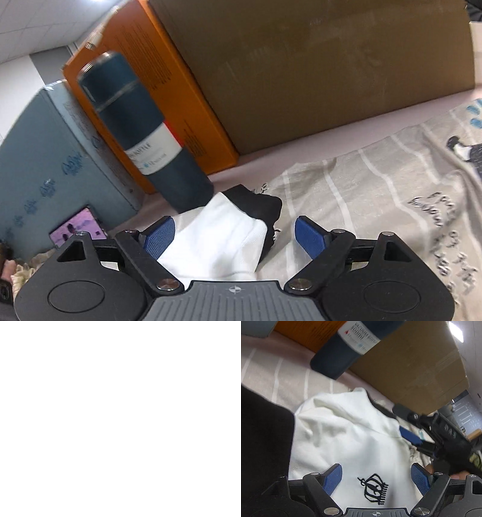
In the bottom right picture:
In this image, the depth of the point at column 461, row 366 is roughly 0.391 meters.
The vector from the point at column 463, row 485 to the point at column 461, row 366 has a length of 0.458 meters.
The point at column 477, row 368 lies at roughly 3.589 meters from the camera.
